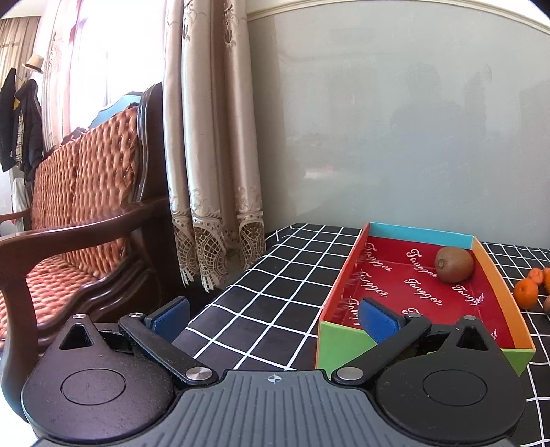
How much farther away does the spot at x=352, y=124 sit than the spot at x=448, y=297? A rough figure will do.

approx. 24 centimetres

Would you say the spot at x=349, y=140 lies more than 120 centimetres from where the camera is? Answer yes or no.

no

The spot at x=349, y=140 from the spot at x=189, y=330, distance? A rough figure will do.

approx. 48 centimetres

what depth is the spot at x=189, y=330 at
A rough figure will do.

approx. 24 centimetres

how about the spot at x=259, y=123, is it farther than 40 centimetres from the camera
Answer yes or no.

yes

